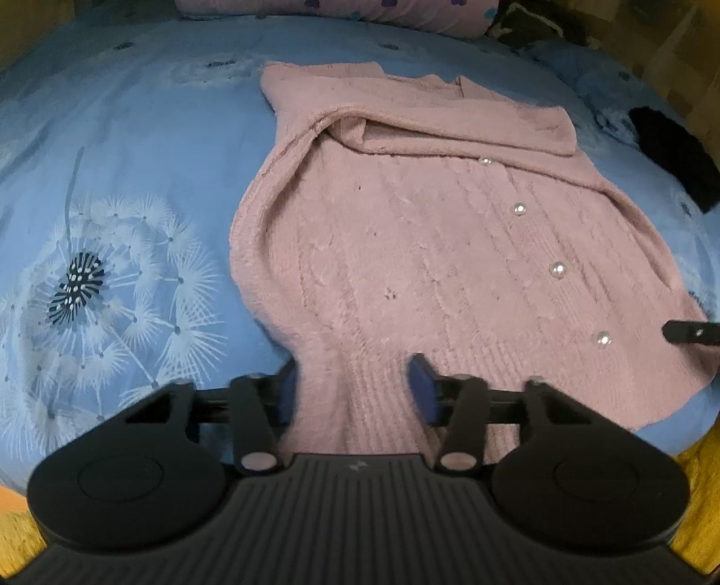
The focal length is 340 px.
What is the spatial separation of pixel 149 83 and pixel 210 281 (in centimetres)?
40.5

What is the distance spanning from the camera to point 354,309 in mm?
179

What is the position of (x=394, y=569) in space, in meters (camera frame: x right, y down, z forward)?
(0.005, 0.040, 0.036)

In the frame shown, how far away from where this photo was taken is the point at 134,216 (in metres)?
0.202

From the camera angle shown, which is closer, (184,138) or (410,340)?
(410,340)

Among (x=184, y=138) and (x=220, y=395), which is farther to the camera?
(x=184, y=138)

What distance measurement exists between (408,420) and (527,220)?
0.660 feet

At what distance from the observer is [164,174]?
0.239 m

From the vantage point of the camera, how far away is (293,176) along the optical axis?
24.9cm

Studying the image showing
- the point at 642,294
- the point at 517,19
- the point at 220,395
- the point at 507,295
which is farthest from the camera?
the point at 517,19

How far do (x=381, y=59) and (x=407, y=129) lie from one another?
330 mm

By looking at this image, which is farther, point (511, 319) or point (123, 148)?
point (123, 148)

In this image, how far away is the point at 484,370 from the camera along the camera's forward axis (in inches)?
6.40

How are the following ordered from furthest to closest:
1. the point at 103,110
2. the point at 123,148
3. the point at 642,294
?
the point at 103,110
the point at 123,148
the point at 642,294

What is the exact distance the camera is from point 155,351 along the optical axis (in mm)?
147

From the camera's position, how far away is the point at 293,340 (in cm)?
14.5

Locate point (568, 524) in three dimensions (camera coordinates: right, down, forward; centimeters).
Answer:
(3.5, 3.9, 3.8)

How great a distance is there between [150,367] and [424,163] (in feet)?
0.881

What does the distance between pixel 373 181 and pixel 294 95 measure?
12.9 cm

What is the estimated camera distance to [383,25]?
2.255ft

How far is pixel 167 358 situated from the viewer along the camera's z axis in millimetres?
146

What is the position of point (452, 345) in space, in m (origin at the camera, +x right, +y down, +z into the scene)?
(0.048, 0.028, 0.171)

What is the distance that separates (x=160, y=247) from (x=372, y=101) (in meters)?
0.235
